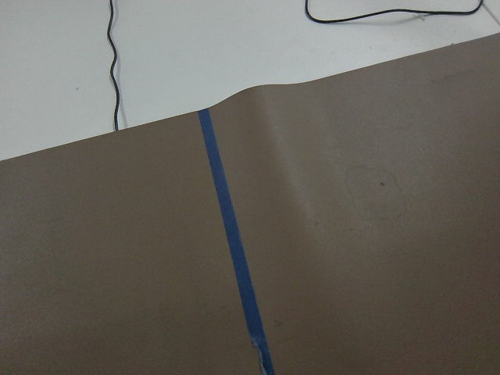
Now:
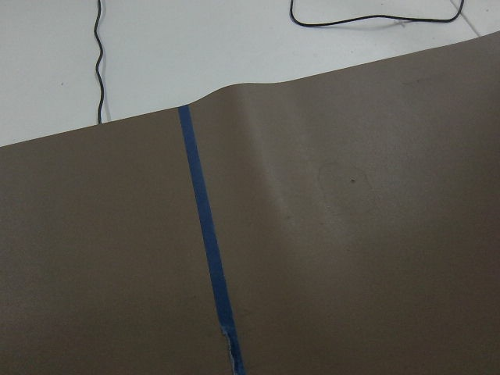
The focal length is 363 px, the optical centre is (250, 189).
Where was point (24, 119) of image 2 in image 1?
[41, 125]
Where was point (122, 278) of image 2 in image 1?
[148, 289]
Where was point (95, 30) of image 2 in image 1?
[108, 34]
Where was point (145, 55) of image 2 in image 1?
[159, 58]
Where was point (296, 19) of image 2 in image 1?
[312, 15]
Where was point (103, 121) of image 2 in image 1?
[120, 127]
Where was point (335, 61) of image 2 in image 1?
[353, 58]
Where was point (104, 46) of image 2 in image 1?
[117, 49]
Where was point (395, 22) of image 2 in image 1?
[414, 15]
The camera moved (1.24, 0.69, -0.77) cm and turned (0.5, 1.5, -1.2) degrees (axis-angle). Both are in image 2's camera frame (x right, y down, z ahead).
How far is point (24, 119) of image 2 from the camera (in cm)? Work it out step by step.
Match in image 1: (41, 125)
Lens distortion: small
Without the rotation = (41, 125) rotated by (-0.5, -1.5, 1.2) degrees = (30, 123)
Parallax in x = 30 - 24 = 6 px, too small to triangulate
Depth by eye ≈ 48.1 cm
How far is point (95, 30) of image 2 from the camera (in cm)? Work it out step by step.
Match in image 1: (108, 34)
Lens distortion: small
Without the rotation = (108, 34) rotated by (-0.5, -1.5, 1.2) degrees = (101, 33)
Parallax in x = 101 - 95 = 6 px, too small to triangulate
Depth by eye ≈ 55.3 cm
